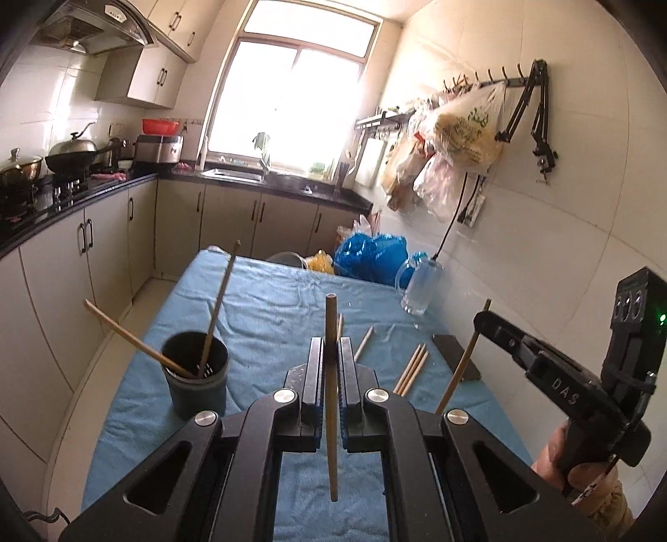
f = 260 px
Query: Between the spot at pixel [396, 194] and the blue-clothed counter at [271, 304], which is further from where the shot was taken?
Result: the spot at pixel [396, 194]
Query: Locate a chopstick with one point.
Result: [331, 395]
